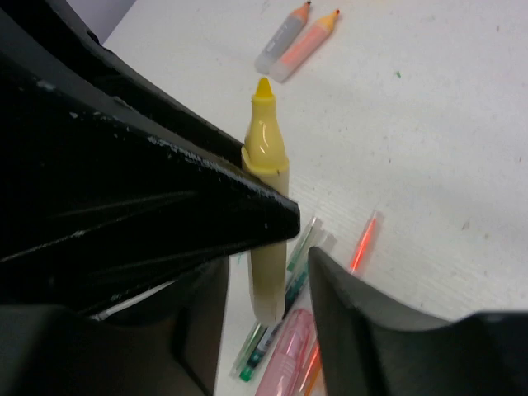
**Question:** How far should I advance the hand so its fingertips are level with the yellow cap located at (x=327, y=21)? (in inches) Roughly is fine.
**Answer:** Roughly 12 inches.

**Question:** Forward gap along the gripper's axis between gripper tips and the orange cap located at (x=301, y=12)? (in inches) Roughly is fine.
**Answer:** The orange cap located at (x=301, y=12): 13 inches.

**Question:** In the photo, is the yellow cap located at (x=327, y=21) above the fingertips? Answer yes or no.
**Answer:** Yes.

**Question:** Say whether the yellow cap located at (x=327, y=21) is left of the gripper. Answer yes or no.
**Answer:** no

